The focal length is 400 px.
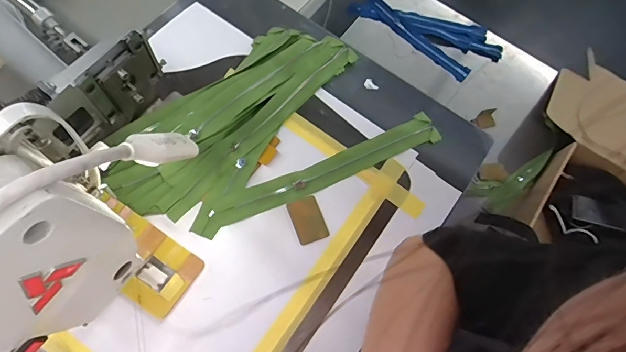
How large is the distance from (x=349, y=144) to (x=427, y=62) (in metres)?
0.483

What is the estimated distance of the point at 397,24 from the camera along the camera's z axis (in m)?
0.900

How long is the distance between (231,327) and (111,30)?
42.4cm

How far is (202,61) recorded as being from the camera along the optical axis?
52.1 centimetres

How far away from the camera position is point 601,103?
960 millimetres

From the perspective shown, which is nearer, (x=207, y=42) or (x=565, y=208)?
(x=207, y=42)

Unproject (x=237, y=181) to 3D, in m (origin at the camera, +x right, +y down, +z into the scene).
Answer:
(-0.088, 0.006, 0.468)

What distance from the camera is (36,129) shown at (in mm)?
384

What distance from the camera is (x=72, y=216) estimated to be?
0.715 feet

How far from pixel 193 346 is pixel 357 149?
0.286 m

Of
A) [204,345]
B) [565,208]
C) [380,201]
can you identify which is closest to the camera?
[204,345]

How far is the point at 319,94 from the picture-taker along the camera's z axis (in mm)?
519

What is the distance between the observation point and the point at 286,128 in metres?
0.495

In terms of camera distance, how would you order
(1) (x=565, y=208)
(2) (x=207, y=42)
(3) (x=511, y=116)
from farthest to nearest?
(3) (x=511, y=116) > (1) (x=565, y=208) > (2) (x=207, y=42)

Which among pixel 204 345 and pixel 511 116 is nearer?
pixel 204 345

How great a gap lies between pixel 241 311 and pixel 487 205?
1.748 feet

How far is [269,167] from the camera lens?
18.81 inches

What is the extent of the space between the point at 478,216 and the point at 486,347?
24.8 centimetres

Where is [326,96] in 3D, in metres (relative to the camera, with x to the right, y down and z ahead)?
(0.018, -0.103, 0.520)

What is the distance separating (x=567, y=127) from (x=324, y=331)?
96.5 centimetres

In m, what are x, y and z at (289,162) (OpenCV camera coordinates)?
(-0.029, -0.016, 0.484)

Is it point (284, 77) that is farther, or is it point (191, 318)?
point (284, 77)

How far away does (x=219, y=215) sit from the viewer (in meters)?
0.453
